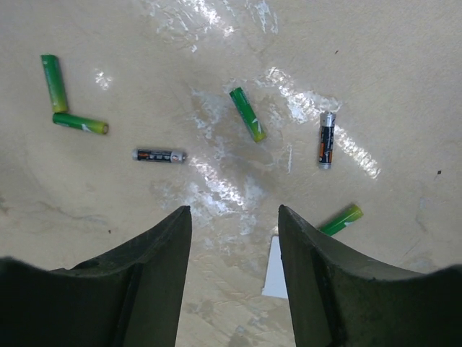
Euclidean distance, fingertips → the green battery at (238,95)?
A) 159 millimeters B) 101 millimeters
B)

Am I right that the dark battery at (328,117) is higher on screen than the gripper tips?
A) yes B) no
A)

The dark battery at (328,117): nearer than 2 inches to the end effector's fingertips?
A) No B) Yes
A)

